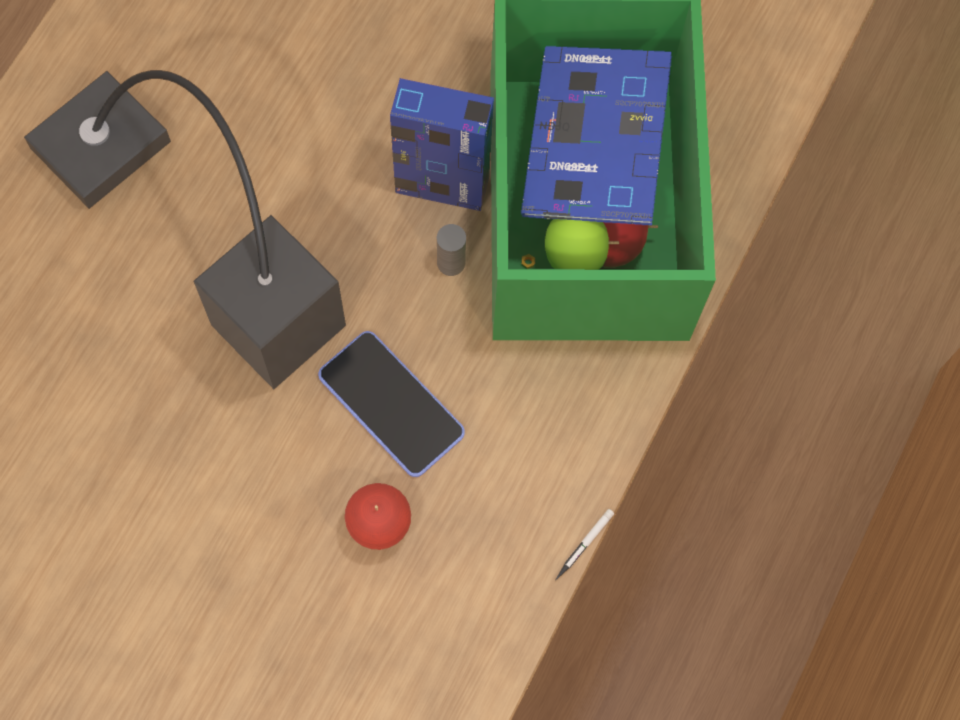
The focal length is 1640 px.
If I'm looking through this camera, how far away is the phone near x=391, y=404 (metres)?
around 1.63 metres
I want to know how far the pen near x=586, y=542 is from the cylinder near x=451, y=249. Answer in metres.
around 0.32 metres
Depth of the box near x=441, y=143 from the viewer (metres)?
around 1.57 metres
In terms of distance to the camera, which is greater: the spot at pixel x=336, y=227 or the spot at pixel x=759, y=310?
the spot at pixel x=759, y=310
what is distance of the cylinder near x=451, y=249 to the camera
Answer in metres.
around 1.62 metres
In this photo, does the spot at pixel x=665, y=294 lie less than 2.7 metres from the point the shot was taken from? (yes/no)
yes
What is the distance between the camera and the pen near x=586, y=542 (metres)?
around 1.59 metres
